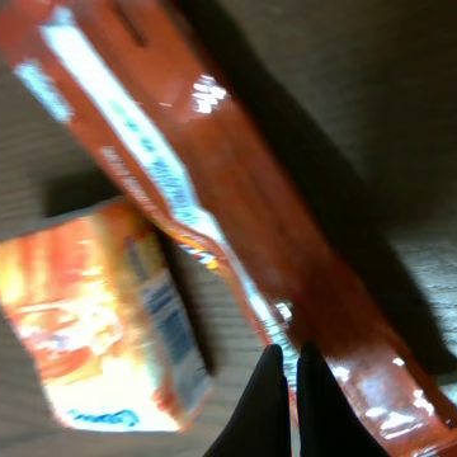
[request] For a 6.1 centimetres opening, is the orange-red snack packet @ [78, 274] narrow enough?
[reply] Yes.
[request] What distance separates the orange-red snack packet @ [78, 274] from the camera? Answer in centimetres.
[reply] 11.3 centimetres.
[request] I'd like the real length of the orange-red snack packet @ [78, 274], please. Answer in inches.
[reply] 2.7 inches.
